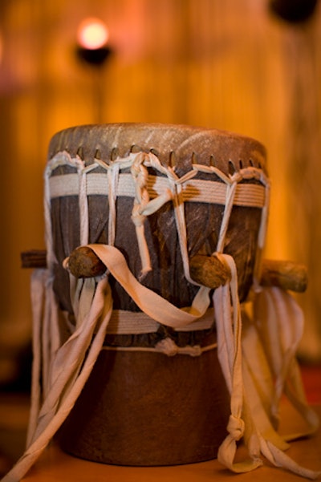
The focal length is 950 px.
Checking: how far is the wooden peg near (284, 275) from my camera right now?
A: 59.7cm
B: 95.8cm
B
What's the 3D distance the drum near (159, 251) to the cream cloth ribbon near (260, 375)?
A: 20.1cm
B: 75.2cm
C: 10.4cm
D: 38.9cm
A
Estimate the camera's range to the drum base near (149, 411).
A: 11.3cm
B: 22.3cm
C: 87.7cm
D: 44.2cm
C
Tell me the distance between the camera and the cream cloth ribbon near (260, 375).
A: 57.1cm
B: 97.1cm
B
